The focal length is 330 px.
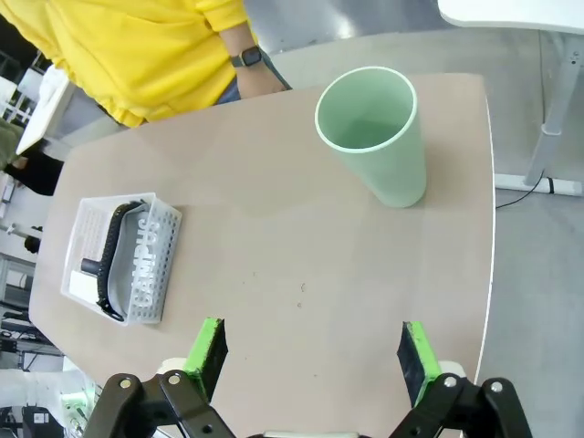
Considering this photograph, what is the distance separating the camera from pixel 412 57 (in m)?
1.325

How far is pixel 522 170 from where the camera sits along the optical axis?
0.992 metres

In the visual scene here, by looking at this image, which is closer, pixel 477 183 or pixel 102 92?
pixel 477 183

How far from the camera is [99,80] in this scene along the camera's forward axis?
1.829ft

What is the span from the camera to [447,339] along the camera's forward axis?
0.314 metres

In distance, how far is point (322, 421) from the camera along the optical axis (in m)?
0.349

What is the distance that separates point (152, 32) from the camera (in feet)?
1.634

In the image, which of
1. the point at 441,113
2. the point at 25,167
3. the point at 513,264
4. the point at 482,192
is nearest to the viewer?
the point at 482,192

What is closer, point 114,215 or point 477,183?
point 477,183

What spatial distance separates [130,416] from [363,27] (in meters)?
1.856

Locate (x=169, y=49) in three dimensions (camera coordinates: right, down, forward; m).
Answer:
(-0.232, -0.332, 0.529)

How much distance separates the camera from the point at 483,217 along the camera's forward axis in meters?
0.331

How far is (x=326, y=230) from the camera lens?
41.8cm

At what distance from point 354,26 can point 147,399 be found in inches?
74.10

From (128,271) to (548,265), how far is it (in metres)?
1.174

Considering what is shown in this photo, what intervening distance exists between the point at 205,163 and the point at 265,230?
0.630ft

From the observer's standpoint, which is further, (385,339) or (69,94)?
(69,94)

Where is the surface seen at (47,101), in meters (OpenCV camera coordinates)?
(-1.434, -0.730, 1.456)

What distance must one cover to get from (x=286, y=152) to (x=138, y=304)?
0.326 m

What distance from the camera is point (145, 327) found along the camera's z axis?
1.724 ft

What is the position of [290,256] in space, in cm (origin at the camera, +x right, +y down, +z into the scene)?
(-0.3, 4.0, 43.1)

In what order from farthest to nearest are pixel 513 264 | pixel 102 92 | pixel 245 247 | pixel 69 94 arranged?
pixel 69 94 → pixel 513 264 → pixel 102 92 → pixel 245 247

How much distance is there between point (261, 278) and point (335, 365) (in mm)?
153
